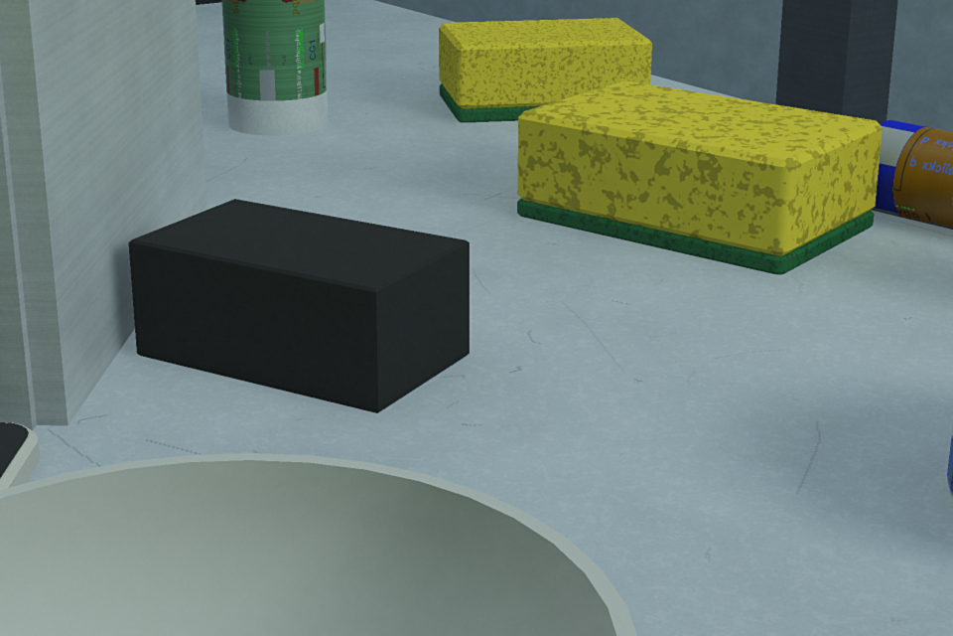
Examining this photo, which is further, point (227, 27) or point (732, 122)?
point (227, 27)

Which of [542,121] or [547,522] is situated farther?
[542,121]

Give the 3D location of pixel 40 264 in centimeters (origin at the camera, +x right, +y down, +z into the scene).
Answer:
(-10.6, -1.3, 39.2)

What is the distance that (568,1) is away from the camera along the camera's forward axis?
3724 mm

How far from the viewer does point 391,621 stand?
0.285m

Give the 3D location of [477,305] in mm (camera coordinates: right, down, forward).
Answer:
(0, -4, 490)

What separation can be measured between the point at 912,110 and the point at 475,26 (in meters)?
2.970

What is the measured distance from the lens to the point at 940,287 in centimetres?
50.7

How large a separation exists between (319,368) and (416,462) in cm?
4.6

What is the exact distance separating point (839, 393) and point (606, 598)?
0.197 metres

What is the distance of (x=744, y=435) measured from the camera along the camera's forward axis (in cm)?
40.3

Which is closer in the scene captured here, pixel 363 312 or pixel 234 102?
pixel 363 312

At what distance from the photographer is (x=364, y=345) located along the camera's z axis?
40.8cm

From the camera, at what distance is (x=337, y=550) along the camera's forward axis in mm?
292

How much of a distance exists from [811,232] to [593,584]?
29.7 cm

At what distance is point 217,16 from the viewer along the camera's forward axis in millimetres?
952

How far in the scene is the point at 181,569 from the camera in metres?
0.292
